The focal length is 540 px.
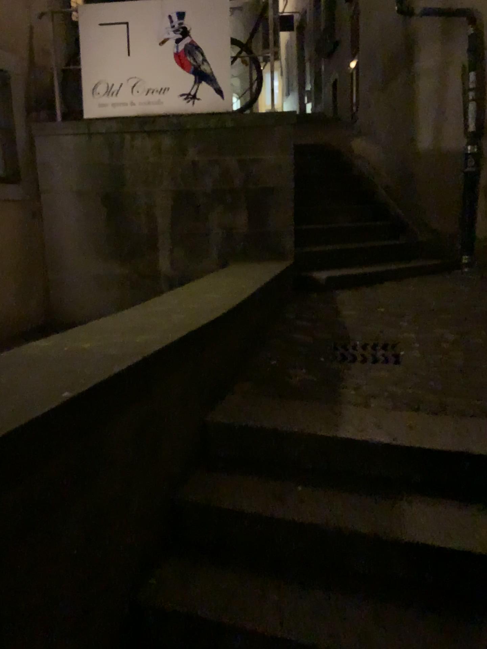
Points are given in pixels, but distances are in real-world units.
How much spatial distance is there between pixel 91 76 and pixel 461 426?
4054 millimetres

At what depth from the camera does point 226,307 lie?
2.46 meters

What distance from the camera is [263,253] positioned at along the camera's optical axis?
460cm

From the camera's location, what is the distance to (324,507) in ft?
5.75

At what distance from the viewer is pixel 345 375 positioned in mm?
2551

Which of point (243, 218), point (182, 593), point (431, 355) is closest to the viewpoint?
point (182, 593)

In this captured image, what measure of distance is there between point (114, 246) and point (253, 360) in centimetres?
238

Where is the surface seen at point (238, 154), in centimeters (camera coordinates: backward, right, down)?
(-447, -3, -135)

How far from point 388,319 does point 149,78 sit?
109 inches

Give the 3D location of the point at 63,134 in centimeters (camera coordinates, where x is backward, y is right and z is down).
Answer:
(-453, -150, -154)

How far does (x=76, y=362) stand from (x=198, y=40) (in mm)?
3717

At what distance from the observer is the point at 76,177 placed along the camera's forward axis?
460 centimetres

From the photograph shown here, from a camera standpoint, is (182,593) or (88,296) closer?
(182,593)

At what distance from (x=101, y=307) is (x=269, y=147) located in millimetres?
2008

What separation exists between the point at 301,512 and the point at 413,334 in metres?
1.77

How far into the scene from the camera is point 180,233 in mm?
4641

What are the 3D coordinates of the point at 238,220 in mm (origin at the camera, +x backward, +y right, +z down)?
(-4562, -34, -818)

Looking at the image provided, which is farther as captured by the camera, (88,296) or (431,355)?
(88,296)

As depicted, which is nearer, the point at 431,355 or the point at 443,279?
the point at 431,355

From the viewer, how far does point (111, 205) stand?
4.63 meters

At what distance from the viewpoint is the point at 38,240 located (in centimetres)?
461

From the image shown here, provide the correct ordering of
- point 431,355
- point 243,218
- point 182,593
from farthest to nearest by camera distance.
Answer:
point 243,218, point 431,355, point 182,593

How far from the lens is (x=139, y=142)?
4.51m
